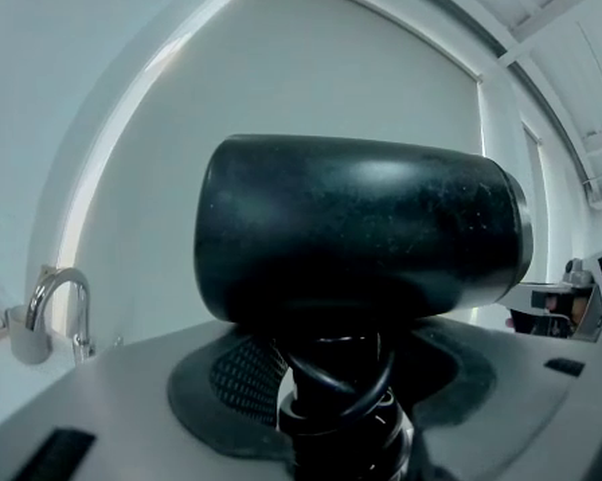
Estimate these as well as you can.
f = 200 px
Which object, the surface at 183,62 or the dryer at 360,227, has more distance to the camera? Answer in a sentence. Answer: The surface at 183,62 is further.
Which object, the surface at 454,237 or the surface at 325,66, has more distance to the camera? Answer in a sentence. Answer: The surface at 325,66 is further.
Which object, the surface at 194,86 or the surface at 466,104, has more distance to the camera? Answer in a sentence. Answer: The surface at 466,104 is further.
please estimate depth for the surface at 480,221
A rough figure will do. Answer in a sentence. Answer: The camera is 6 cm from the surface at 480,221.
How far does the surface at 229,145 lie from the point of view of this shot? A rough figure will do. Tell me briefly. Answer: 8 cm or so.
